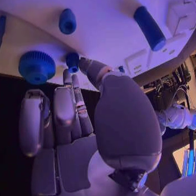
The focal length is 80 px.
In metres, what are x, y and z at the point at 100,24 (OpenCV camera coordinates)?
(0.004, -0.060, 0.062)

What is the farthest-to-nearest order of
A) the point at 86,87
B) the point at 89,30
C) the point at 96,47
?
the point at 86,87 > the point at 96,47 > the point at 89,30

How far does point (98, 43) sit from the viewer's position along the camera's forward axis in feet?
0.287

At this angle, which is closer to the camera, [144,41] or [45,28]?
[45,28]

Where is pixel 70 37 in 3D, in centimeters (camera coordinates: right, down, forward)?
(-2.9, -5.2, 6.6)

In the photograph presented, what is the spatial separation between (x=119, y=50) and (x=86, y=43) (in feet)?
0.213

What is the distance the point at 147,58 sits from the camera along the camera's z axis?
0.157 metres

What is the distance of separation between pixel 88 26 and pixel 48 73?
86 millimetres

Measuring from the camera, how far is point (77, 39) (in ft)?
0.236

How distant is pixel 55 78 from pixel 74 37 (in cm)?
10.6

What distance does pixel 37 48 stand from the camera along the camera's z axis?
0.223 ft

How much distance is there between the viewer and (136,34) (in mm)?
84

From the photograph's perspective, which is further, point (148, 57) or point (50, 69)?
point (148, 57)

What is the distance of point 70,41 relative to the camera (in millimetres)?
71

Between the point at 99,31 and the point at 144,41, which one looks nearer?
the point at 99,31

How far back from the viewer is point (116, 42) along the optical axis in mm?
95

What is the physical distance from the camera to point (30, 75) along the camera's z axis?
0.253 ft

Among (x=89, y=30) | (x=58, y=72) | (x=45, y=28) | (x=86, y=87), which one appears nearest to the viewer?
(x=45, y=28)

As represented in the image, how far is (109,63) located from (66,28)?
0.120 meters

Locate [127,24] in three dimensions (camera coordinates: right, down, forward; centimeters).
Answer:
(3.5, -6.7, 6.6)

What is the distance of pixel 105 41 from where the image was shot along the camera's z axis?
8.9cm

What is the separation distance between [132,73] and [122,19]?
7.34 inches

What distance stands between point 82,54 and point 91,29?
0.041 m
